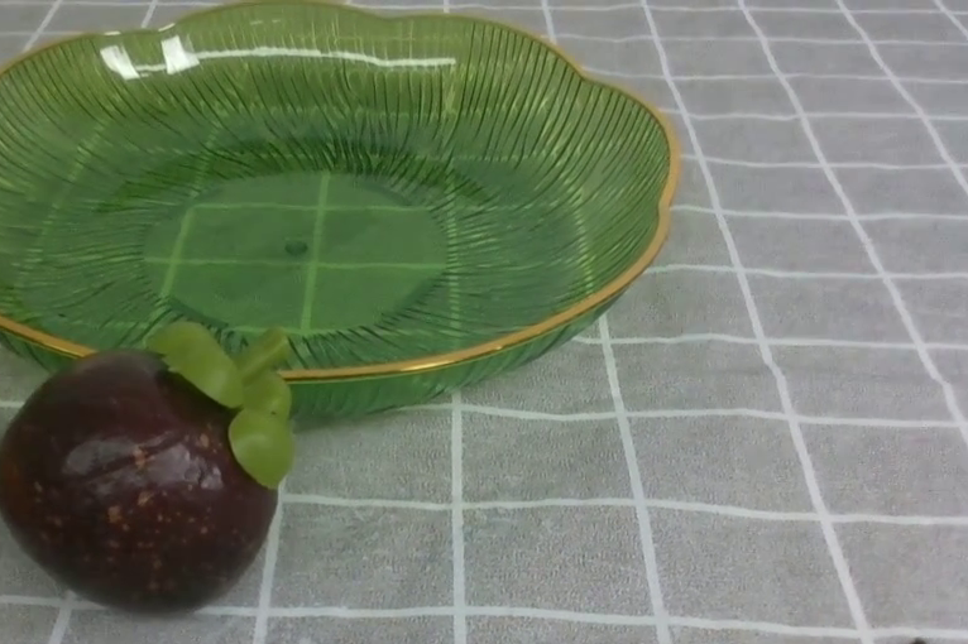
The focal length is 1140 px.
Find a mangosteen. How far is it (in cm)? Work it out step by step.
Pixel: (132, 488)
Edges: (129, 611), (156, 330)
Apparent size = sqrt((156 - 129)^2 + (611 - 330)^2) = 282 px
Physical size: about 6.5 cm
Depth = focal length * physical size / apparent size = 1140 * 6.5 / 282 = 26.3 cm
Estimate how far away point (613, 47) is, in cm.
52.4
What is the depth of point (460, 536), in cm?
30.3
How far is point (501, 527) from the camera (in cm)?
30.5
